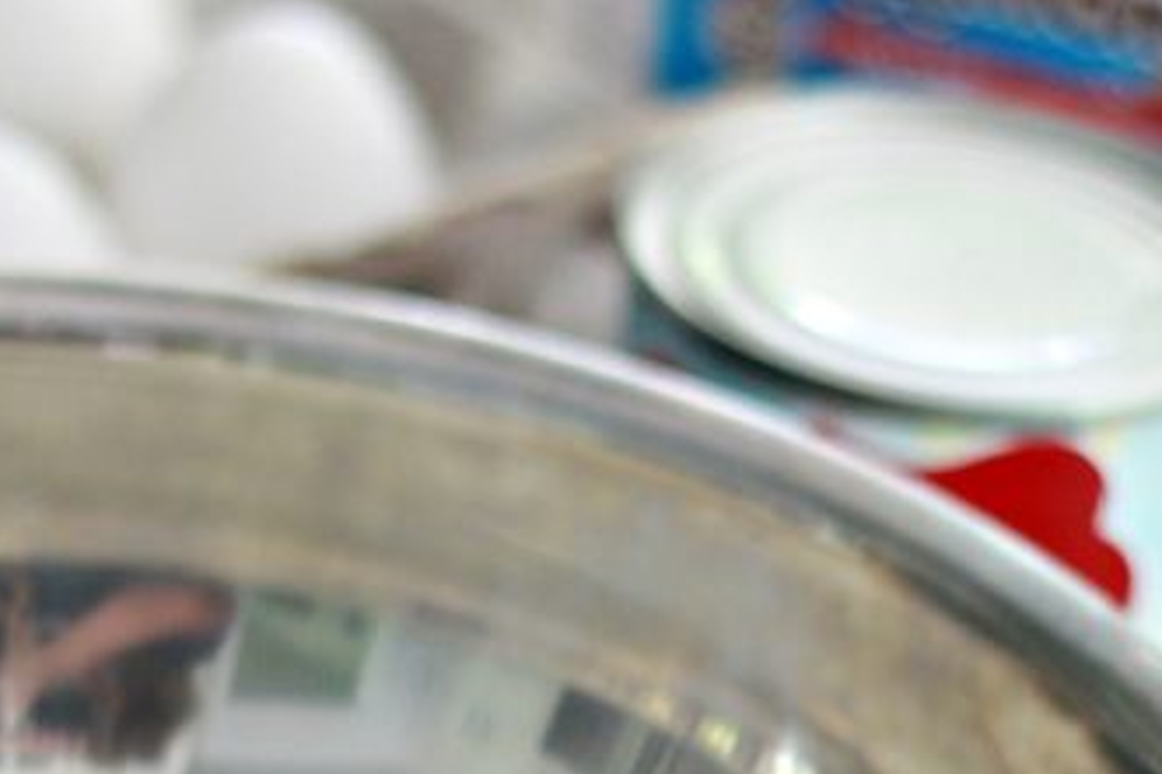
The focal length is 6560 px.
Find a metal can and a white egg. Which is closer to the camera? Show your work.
Metal can: at (981, 320), depth ≈ 77.0 cm
White egg: at (278, 145), depth ≈ 86.4 cm
Depths: 77.0 < 86.4
Closer: metal can
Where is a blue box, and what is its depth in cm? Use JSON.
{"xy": [1160, 33], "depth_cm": 87.4}
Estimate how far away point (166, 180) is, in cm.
86.9
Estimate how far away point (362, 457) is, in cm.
75.3
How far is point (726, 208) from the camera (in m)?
0.786
